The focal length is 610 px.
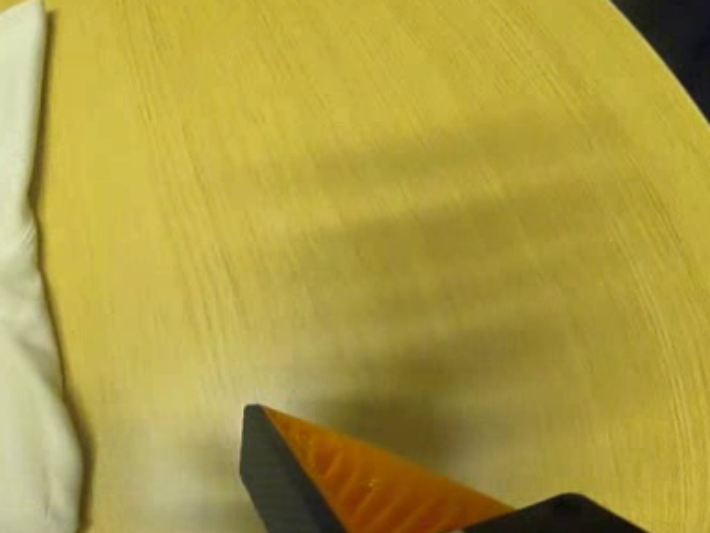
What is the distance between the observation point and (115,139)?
12.88 inches

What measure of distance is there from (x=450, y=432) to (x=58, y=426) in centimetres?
18.9

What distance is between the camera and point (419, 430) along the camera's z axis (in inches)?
10.67

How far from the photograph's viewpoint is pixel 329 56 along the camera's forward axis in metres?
0.339

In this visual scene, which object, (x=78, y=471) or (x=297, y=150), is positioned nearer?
(x=78, y=471)

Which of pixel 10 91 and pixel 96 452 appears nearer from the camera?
pixel 96 452

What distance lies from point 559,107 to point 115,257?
269 millimetres

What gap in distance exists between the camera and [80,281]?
0.975 feet

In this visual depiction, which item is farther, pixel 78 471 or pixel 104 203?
pixel 104 203

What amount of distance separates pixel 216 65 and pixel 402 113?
123 mm

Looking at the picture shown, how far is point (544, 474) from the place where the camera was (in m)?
0.262

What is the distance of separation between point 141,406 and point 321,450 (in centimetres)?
17.0

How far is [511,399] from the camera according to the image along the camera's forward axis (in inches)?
10.79

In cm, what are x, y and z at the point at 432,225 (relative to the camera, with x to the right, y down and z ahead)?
(4.0, -2.1, 30.3)

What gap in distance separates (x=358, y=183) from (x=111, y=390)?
0.572 ft

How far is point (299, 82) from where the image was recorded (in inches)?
13.17

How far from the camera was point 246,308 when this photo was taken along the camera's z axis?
291 mm

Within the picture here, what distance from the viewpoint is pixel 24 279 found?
0.283m

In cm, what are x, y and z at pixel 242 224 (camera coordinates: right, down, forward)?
(-5.9, -2.5, 30.6)

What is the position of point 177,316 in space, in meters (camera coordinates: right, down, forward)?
(-0.088, 0.030, 0.291)

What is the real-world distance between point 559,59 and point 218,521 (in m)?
0.333
